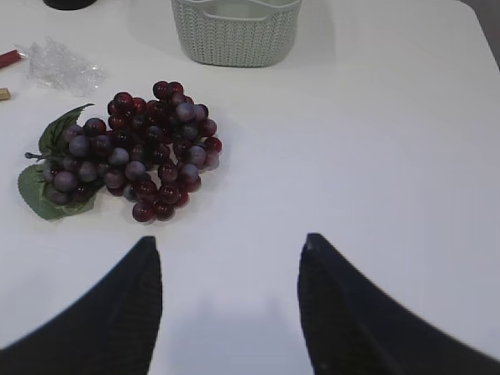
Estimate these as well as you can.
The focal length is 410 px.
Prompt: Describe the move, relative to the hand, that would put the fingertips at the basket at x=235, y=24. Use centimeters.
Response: 1.5 centimeters right / 2.1 centimeters up / 36.9 centimeters forward

